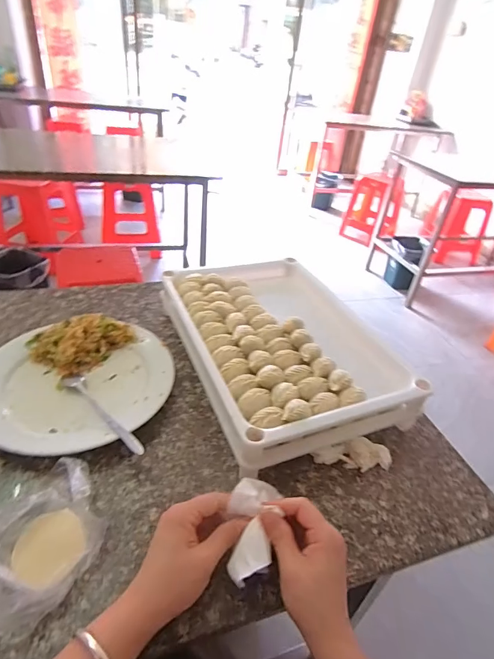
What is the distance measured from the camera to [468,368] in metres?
1.760

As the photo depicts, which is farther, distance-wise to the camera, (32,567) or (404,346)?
(404,346)

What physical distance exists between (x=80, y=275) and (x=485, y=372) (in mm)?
1743

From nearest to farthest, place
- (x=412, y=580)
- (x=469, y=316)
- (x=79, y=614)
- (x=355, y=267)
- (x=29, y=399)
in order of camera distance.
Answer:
(x=79, y=614)
(x=29, y=399)
(x=412, y=580)
(x=469, y=316)
(x=355, y=267)

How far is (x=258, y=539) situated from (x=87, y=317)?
0.403 metres

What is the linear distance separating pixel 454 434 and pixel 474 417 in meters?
0.112

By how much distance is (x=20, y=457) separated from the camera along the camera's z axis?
0.452m

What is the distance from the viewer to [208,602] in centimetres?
35.8

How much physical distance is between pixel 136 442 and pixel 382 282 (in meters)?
2.225

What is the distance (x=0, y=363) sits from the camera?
0.537m

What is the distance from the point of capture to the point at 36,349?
22.22 inches

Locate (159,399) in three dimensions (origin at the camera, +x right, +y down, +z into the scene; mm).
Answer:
(-113, 91, 517)

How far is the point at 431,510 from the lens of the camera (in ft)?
1.460

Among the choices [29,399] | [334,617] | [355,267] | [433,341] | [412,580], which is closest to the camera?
[334,617]

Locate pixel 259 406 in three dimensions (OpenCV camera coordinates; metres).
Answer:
(0.014, 0.088, 0.453)

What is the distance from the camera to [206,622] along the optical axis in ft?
1.129

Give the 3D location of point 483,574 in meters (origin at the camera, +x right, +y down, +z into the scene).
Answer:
(0.735, 0.761, 1.214)

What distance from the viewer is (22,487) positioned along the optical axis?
1.392ft

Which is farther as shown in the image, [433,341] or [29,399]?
[433,341]

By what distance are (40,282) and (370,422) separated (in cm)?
163.4

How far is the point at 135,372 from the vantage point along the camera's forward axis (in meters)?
0.568

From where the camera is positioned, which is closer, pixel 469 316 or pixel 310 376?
pixel 310 376

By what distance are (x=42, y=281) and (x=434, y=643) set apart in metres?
1.887
